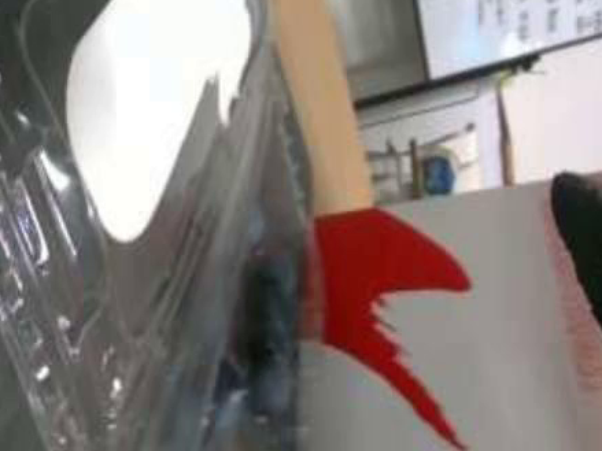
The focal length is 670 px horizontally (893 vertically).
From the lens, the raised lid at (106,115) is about 18.9 centimeters away.
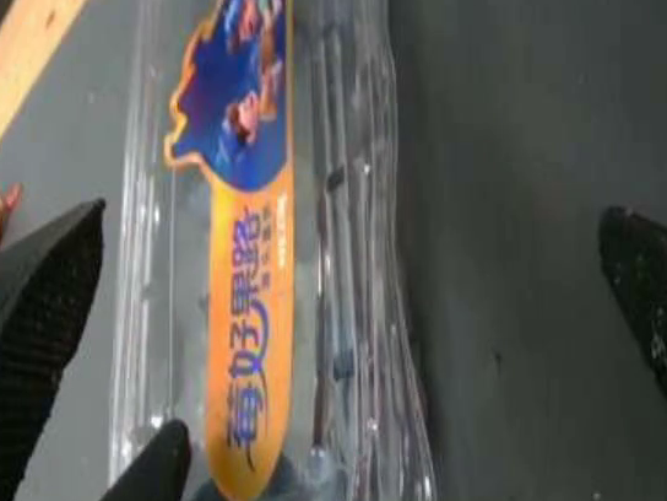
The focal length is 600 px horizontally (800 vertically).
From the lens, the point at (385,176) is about 17.1 centimeters away.
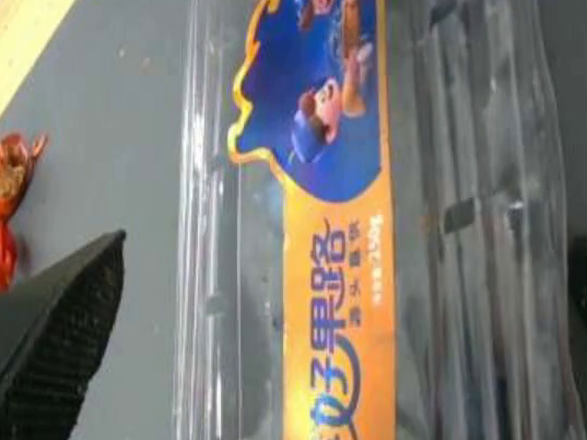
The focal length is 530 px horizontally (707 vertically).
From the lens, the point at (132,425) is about 21.8 centimeters away.
